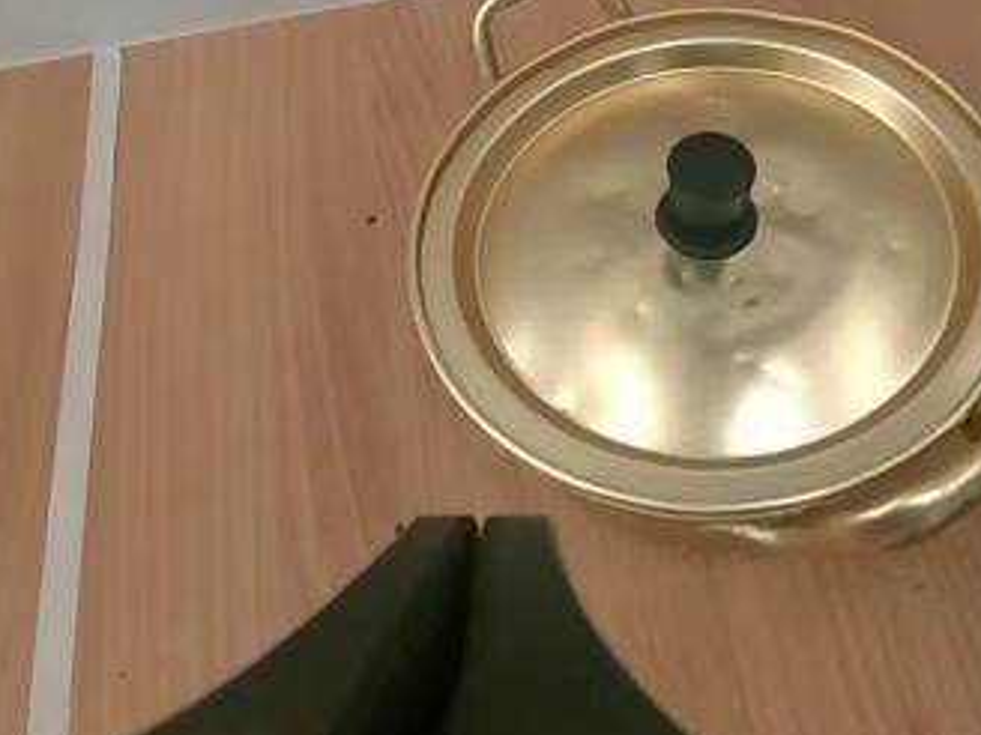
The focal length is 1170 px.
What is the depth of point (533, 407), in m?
0.296
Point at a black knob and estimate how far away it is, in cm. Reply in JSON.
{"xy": [710, 219], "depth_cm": 30.2}
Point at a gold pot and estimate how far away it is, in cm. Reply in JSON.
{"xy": [749, 345], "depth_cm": 29.9}
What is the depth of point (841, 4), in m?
0.472
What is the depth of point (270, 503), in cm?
36.7
